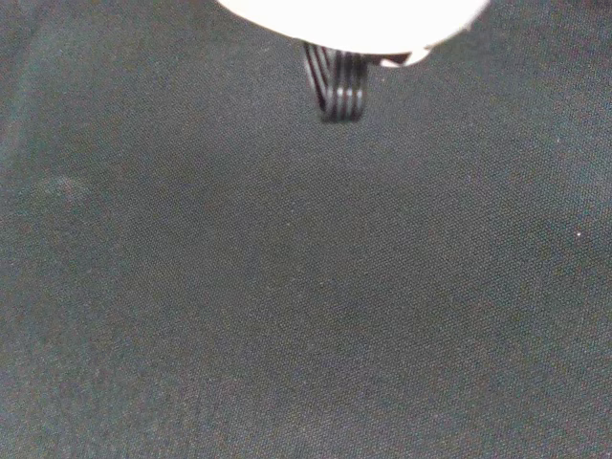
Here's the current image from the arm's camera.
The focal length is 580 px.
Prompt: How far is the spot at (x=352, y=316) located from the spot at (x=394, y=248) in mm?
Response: Measured in 3D, the distance from the spot at (x=352, y=316) to the spot at (x=394, y=248) is 24 millimetres.

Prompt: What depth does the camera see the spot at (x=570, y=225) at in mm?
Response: The camera is separated from the spot at (x=570, y=225) by 171 millimetres.

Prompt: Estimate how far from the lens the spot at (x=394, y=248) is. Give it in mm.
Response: The spot at (x=394, y=248) has a depth from the camera of 176 millimetres.

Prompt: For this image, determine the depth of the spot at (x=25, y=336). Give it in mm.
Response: By my estimate, the spot at (x=25, y=336) is 186 millimetres from the camera.

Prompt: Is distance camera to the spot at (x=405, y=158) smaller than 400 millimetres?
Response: Yep

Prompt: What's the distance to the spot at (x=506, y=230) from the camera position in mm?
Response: Looking through the camera, the spot at (x=506, y=230) is about 173 millimetres away.

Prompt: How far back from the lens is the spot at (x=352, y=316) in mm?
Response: Relative to the camera, the spot at (x=352, y=316) sits at a depth of 174 millimetres.

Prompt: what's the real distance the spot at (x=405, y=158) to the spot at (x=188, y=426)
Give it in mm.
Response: The segment joining the spot at (x=405, y=158) and the spot at (x=188, y=426) has a length of 104 millimetres.

